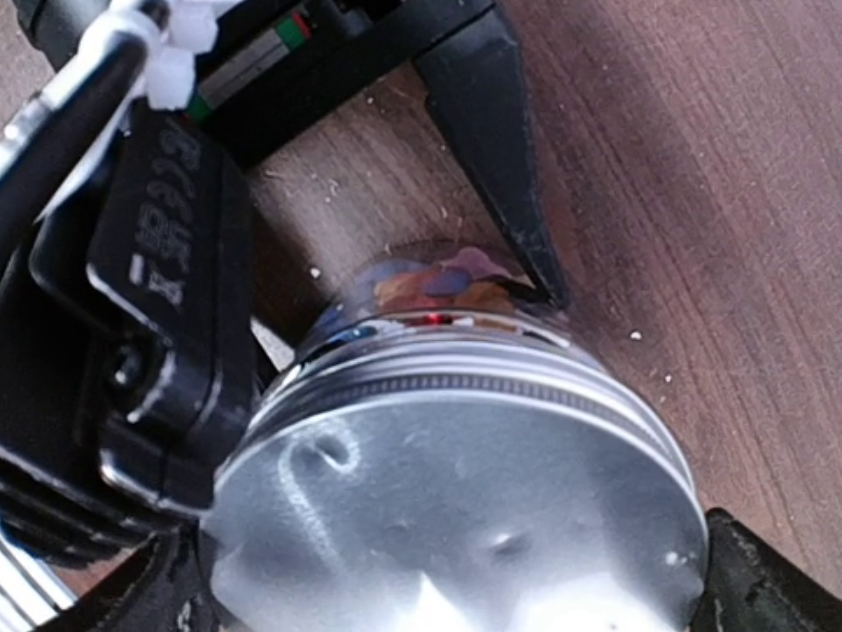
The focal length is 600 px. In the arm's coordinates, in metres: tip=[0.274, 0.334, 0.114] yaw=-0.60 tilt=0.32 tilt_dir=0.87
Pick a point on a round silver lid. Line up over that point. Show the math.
Round silver lid: at (443, 494)
Spot straight below the gripper: (452, 554)
Error right in the picture ≈ -0.002 m
Error up in the picture ≈ 0.018 m
Picture right, in the arm's axes = (cos(yaw), sin(yaw)) = (cos(-0.60), sin(-0.60)) = (0.825, -0.565)
Picture up, in the arm's axes = (-sin(yaw), cos(yaw)) = (0.565, 0.825)
Move = error right · picture right + error up · picture up = -0.002 · (0.825, -0.565) + 0.018 · (0.565, 0.825) = (0.009, 0.016) m
Goal = tip + move = (0.274, 0.334) + (0.009, 0.016) = (0.283, 0.350) m
Length of the move = √(0.009² + 0.016²) = 0.018 m
Lined up to begin with (within 0.02 m)? 0.018 < 0.02, so yes
